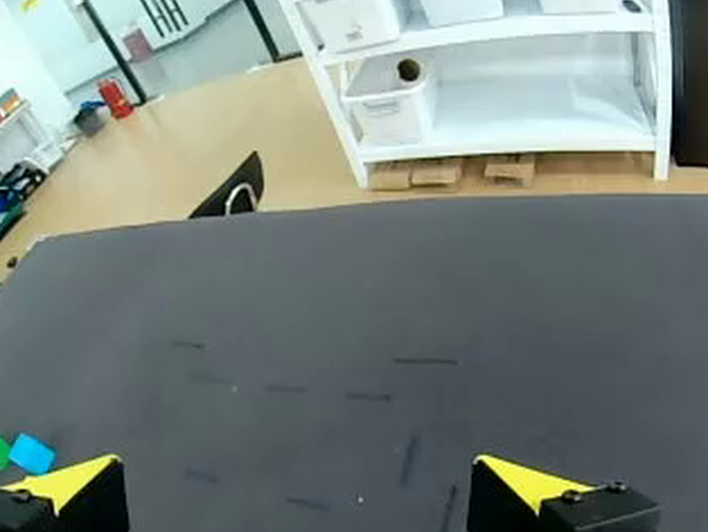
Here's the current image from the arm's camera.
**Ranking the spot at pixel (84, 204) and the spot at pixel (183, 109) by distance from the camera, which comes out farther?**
The spot at pixel (183, 109).

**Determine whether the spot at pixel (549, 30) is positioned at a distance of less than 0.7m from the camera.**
No.

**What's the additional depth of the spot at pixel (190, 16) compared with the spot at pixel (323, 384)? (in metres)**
Approximately 2.97m.

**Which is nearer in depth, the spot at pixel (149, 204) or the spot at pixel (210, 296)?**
The spot at pixel (210, 296).

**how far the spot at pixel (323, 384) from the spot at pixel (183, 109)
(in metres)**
Approximately 3.84m.

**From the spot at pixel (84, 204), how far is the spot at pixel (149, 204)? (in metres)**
Approximately 0.86m.

